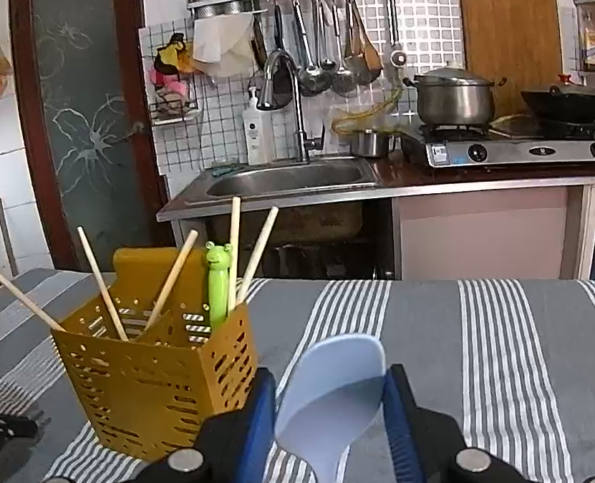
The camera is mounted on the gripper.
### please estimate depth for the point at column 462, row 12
Approximately 142 centimetres

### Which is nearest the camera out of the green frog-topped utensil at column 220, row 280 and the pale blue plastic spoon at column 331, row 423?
The pale blue plastic spoon

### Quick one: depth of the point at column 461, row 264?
Approximately 121 centimetres

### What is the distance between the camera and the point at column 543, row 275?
Approximately 124 centimetres

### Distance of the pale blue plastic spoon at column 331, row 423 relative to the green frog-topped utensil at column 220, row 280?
Approximately 21 centimetres

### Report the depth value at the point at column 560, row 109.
Approximately 114 centimetres

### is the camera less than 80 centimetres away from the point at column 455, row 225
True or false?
False

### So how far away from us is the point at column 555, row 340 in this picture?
Approximately 40 centimetres

